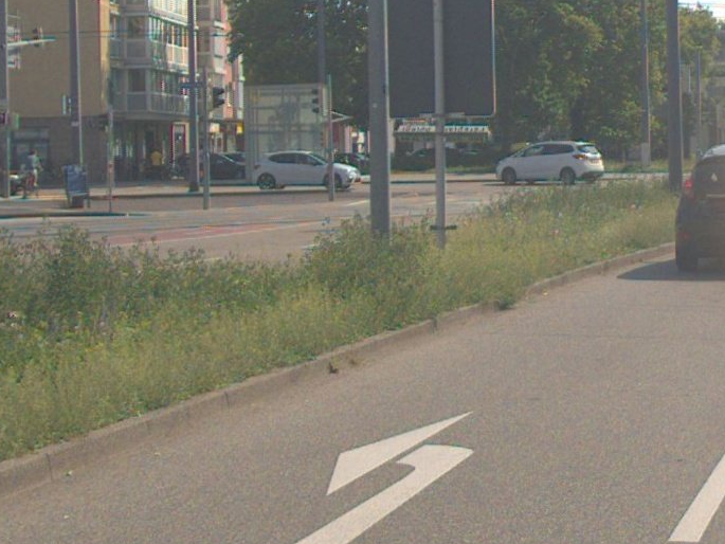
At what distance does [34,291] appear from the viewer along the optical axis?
465 inches

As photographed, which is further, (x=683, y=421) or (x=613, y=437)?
(x=683, y=421)

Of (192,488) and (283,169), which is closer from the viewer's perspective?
(192,488)

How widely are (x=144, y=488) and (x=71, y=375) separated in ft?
3.47

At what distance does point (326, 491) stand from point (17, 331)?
11.7ft

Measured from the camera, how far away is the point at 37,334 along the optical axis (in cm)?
1091

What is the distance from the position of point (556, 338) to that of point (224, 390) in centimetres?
393

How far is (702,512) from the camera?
7185mm

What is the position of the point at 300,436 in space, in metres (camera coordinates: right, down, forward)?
(-0.31, 0.81, 9.15)

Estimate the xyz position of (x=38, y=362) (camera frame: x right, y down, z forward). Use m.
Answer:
(-1.81, 0.47, 10.13)

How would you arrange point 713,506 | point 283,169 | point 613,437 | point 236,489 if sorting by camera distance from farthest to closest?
point 283,169 > point 613,437 > point 236,489 > point 713,506

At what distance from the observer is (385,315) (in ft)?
42.5

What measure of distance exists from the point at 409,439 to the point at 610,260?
10.9 metres

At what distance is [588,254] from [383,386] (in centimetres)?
859

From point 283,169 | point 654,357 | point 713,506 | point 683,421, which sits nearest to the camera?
point 713,506

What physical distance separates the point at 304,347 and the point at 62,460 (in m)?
3.53

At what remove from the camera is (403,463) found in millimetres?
8322

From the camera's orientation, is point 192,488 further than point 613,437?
No

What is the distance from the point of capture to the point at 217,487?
7.86 meters

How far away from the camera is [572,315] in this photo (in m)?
14.8

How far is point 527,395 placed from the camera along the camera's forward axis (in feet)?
34.3

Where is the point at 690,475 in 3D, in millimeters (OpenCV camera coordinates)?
(1482, 887, 7728)

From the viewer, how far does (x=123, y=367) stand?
9266 mm
